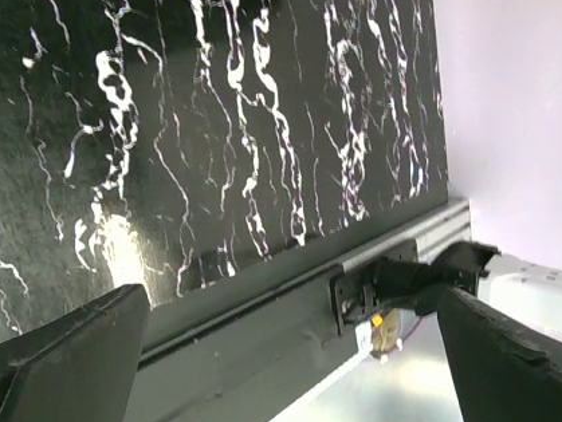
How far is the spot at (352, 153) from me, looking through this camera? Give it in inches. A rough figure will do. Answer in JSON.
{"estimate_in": 25}

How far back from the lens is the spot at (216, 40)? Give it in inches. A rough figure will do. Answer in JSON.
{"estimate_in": 19}

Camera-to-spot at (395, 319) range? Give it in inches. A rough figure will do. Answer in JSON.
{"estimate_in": 27}

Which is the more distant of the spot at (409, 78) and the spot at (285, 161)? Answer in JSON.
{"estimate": "spot at (409, 78)"}

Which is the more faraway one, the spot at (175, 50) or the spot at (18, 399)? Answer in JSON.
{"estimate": "spot at (175, 50)"}

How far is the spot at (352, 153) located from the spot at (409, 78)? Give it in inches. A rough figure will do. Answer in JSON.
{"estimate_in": 7}

